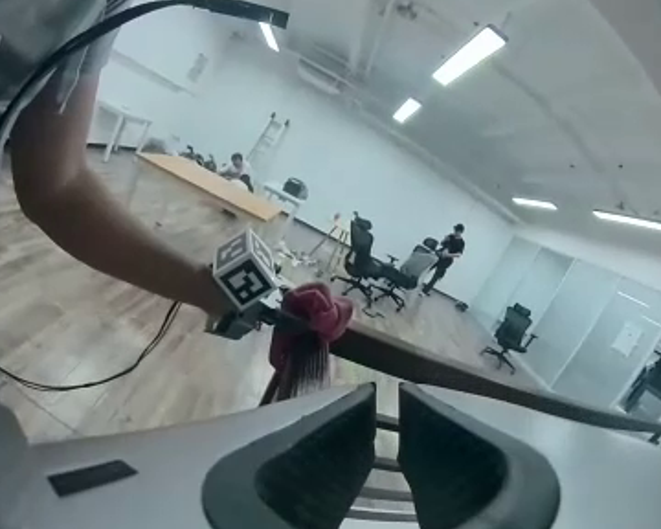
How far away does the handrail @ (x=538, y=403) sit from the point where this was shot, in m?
0.66
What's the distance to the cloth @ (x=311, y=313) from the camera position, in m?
0.43
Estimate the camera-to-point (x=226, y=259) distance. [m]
0.38
